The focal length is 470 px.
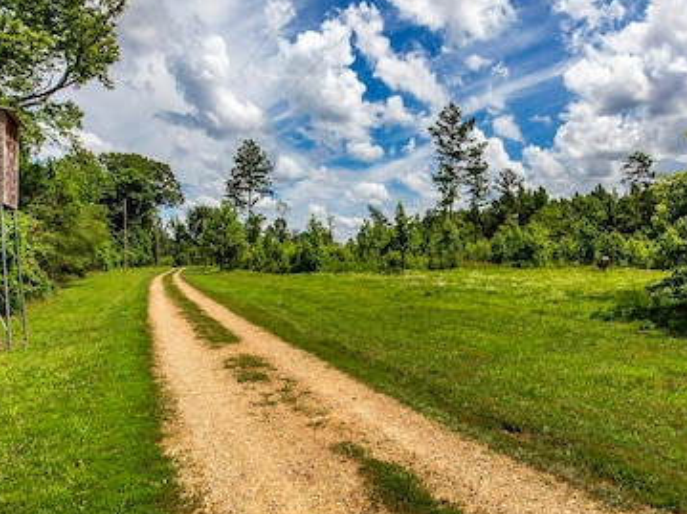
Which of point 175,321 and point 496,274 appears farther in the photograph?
point 496,274

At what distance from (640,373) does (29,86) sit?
2495 centimetres

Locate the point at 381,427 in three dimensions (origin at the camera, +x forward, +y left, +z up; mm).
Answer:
(7717, -692, -2783)

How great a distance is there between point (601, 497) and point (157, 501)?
5230 millimetres

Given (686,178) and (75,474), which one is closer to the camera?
(75,474)

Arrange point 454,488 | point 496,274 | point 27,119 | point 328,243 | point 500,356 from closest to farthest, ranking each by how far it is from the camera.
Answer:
point 454,488 → point 500,356 → point 27,119 → point 496,274 → point 328,243

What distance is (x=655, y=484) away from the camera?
536 centimetres

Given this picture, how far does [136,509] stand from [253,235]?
68693 mm

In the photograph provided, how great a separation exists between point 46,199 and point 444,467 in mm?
36550

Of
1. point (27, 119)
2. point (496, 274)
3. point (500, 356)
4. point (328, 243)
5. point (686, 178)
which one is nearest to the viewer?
point (500, 356)

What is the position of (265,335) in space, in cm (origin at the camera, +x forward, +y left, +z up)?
(1591, 240, -256)

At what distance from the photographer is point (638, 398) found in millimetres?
8236

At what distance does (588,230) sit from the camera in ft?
163

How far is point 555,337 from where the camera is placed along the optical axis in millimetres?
13529

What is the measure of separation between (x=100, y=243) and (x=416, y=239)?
93.1 ft

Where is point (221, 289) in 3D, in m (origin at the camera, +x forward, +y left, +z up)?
(33.08, 7.88, -2.18)

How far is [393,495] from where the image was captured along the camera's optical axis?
18.4ft

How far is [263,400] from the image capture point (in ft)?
31.0

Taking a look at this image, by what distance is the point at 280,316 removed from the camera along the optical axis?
64.3 ft

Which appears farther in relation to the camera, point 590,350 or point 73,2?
point 73,2

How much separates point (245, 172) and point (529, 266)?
47.1m

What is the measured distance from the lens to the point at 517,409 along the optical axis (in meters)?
8.03

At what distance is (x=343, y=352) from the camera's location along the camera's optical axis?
42.5 feet
